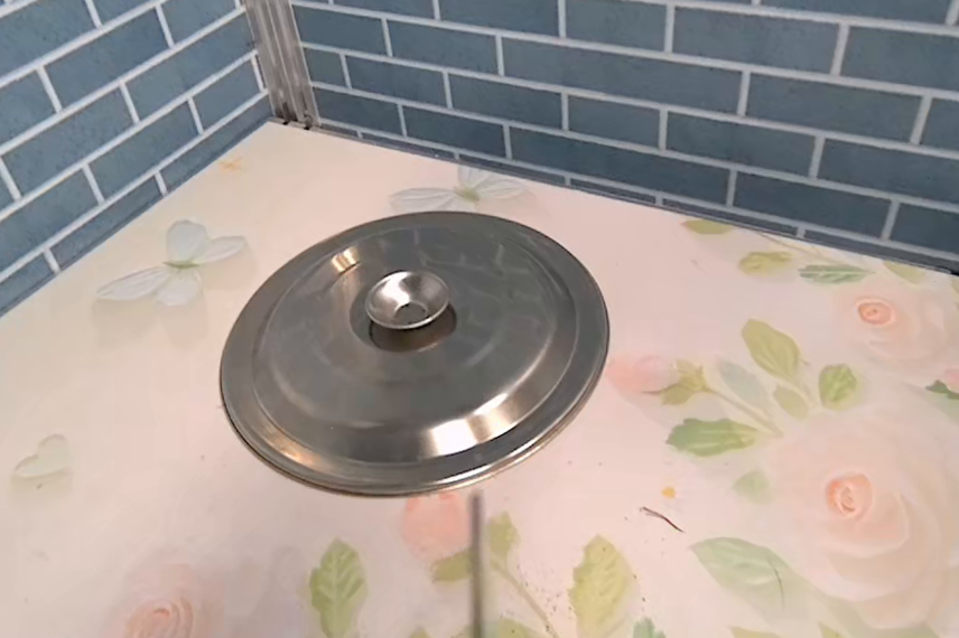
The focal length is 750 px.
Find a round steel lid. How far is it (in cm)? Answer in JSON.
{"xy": [417, 346], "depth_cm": 48.4}
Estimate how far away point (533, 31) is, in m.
0.619
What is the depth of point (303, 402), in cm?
46.6
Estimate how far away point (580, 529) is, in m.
0.401
